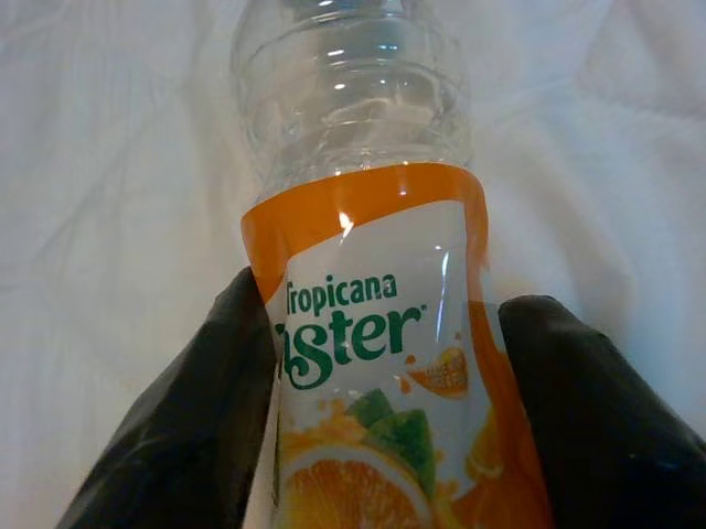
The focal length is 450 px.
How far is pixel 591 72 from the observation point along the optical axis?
0.121m

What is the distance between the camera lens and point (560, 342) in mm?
75

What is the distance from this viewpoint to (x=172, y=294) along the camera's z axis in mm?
139

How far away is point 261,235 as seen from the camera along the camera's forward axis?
0.289 feet

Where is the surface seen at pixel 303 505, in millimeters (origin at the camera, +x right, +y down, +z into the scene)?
(-8, 38, 70)

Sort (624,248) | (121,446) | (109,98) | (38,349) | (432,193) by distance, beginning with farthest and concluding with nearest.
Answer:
(109,98), (38,349), (624,248), (432,193), (121,446)

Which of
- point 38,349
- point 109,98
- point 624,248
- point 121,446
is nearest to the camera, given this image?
point 121,446

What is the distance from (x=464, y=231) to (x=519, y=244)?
2.8 centimetres

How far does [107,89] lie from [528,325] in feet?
0.608

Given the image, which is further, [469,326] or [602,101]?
[602,101]

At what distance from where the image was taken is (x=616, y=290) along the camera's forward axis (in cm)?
9.9

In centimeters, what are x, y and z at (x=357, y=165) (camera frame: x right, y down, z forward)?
(0.0, -1.9, 8.6)

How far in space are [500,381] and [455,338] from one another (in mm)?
12

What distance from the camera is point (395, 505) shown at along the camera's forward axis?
65 mm

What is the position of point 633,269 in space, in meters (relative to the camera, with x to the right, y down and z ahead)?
(0.063, 0.001, 0.101)

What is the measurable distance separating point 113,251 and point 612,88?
0.161 meters

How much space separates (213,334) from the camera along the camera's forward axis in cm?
7.5

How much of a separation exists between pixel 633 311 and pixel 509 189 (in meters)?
0.040

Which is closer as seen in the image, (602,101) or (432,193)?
(432,193)

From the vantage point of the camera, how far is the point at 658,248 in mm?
102

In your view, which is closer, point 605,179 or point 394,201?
point 394,201

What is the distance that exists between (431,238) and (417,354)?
21 millimetres

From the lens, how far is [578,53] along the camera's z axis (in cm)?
12.3
